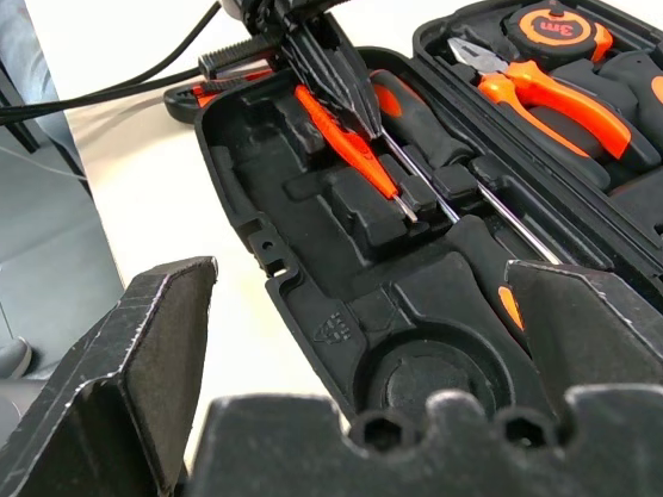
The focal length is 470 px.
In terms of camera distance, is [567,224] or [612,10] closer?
[567,224]

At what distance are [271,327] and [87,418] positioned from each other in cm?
15.9

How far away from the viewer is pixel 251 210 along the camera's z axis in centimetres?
23.1

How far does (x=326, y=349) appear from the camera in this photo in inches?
7.41

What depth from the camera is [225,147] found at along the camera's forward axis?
274 millimetres

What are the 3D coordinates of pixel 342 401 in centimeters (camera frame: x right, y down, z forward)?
(0.4, 5.6, 17.2)

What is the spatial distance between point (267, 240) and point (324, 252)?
31 mm

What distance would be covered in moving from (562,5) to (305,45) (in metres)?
0.193

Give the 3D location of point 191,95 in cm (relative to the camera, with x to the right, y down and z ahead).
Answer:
(-8.9, -9.7, 30.2)

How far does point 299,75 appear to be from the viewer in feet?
0.924

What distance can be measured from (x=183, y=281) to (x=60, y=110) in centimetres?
28.6

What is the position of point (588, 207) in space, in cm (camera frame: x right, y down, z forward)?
(11.8, -1.9, 21.8)

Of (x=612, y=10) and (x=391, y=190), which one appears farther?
(x=612, y=10)

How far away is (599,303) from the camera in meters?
0.069

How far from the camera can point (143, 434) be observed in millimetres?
61

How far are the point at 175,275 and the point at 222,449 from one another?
39 mm

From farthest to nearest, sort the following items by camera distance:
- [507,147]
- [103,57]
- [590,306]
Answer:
1. [103,57]
2. [507,147]
3. [590,306]

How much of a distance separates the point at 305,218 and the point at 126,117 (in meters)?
0.159

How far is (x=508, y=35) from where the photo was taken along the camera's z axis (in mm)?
313

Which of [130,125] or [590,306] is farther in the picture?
[130,125]

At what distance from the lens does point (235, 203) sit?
23.3cm

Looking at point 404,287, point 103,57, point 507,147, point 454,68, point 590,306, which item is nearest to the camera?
point 590,306

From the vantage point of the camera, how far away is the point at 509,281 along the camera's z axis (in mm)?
104
